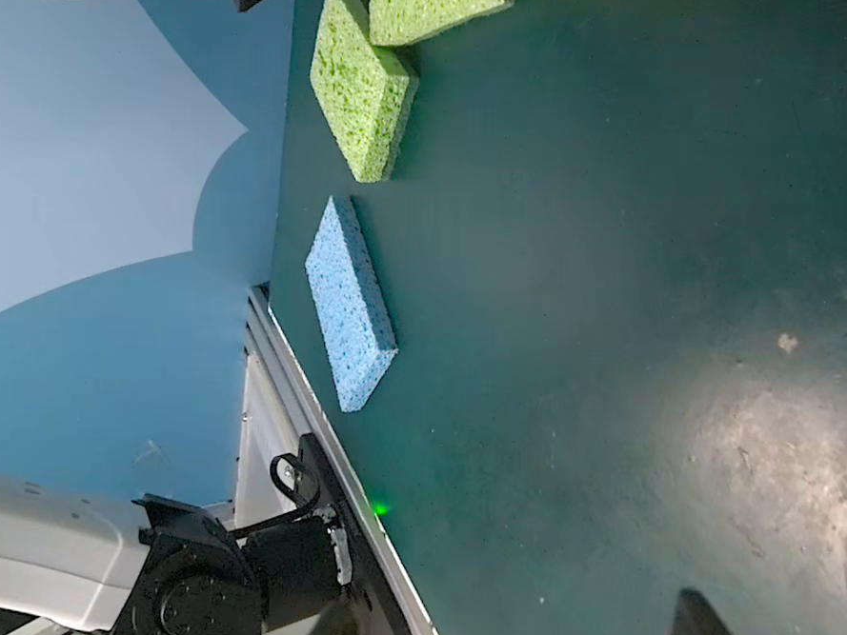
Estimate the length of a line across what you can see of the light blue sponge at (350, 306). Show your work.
Physical span: about 13.0 cm
Edge pixels: (325, 207), (372, 390)
Span in the image = sqrt((372 - 325)^2 + (390 - 207)^2) = 189 px
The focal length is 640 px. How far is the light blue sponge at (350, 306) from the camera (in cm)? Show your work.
Depth = focal length * physical span / span in the image = 640 * 13.0 / 189 = 44.0 cm
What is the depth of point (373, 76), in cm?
36.9
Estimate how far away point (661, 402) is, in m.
0.230
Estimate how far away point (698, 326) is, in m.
0.215
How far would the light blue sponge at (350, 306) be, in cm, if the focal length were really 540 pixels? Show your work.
Depth = focal length * physical span / span in the image = 540 * 13.0 / 189 = 37.1 cm
